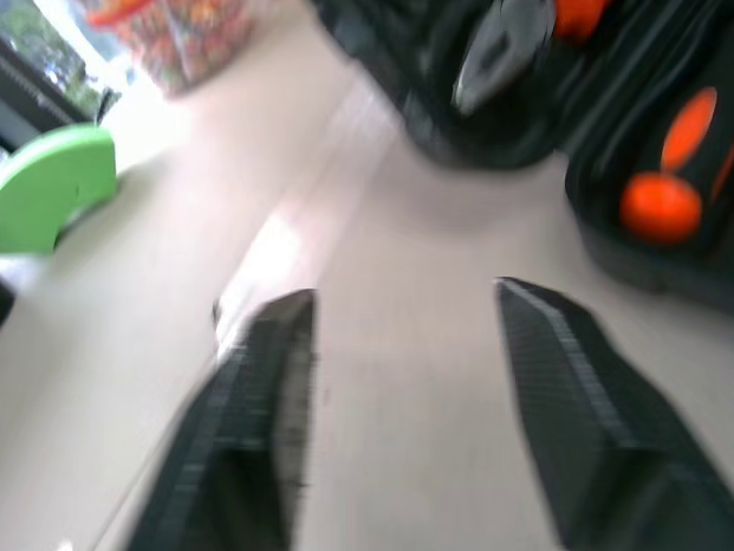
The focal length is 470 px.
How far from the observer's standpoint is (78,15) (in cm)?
36.7

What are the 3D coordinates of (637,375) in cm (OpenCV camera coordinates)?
(3.8, 1.4, 6.4)

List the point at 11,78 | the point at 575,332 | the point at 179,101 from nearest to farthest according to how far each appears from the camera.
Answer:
the point at 575,332
the point at 179,101
the point at 11,78

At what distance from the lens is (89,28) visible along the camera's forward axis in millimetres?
376

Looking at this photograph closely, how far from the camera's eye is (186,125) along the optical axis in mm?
358

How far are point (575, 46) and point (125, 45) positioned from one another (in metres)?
0.364

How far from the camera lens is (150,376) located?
19.9cm

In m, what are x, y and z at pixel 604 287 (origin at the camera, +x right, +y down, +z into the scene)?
(0.067, 0.003, 0.131)

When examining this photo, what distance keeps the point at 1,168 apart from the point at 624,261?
389 millimetres

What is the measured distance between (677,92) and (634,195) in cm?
4.5

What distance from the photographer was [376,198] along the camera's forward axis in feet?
0.649

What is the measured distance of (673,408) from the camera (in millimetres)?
61

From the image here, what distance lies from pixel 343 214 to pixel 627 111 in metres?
0.112

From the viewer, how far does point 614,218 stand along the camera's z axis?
0.466 ft

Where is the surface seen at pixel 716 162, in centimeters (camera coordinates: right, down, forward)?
(10.0, -3.2, 13.2)

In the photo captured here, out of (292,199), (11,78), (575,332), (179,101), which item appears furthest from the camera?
(11,78)

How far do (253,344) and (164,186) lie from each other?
0.887 ft

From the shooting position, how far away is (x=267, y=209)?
0.752 feet

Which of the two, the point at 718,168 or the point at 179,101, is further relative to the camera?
the point at 179,101

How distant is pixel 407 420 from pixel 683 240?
9.4cm

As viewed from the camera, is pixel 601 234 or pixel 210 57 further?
pixel 210 57

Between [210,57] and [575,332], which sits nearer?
[575,332]

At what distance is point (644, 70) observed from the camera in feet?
0.527
